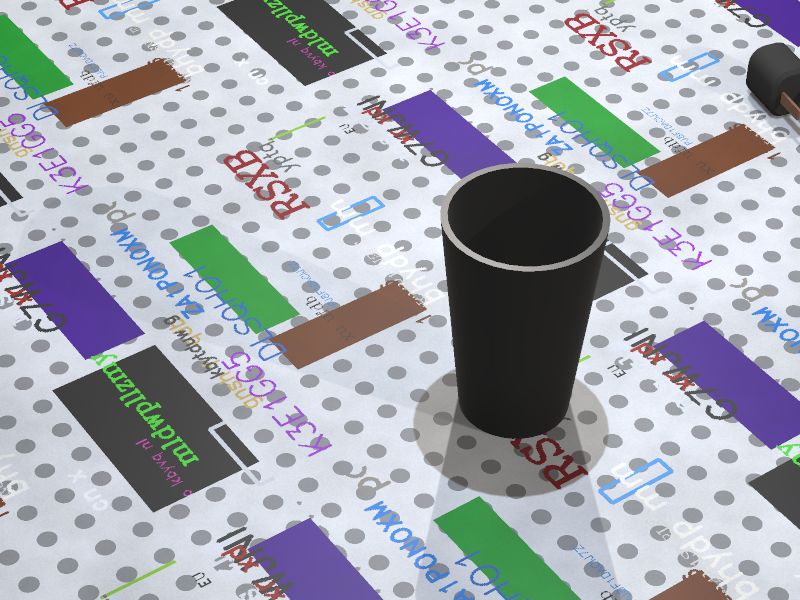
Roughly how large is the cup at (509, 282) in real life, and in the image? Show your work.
True size: about 11.7 cm
Opposite edges: (477, 427), (537, 164)
Size in pixels = sqrt((537 - 477)^2 + (427 - 164)^2) = 270 px
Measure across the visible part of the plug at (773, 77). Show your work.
True size: about 3.6 cm
Opposite edges: (773, 43), (773, 113)
Size in pixels = 113 - 43 = 70 px
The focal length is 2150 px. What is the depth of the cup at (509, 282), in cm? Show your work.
Distance from the camera = focal length * true size / size in pixels = 2150 * 11.7 / 270 = 93.2 cm
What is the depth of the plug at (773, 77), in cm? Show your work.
Distance from the camera = focal length * true size / size in pixels = 2150 * 3.6 / 70 = 110.6 cm
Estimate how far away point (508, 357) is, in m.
0.884
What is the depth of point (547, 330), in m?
0.873
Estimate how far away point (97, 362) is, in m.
0.955
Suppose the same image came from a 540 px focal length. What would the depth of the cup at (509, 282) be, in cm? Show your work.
Distance from the camera = focal length * true size / size in pixels = 540 * 11.7 / 270 = 23.4 cm
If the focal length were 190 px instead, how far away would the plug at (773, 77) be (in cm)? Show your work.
Distance from the camera = focal length * true size / size in pixels = 190 * 3.6 / 70 = 9.8 cm
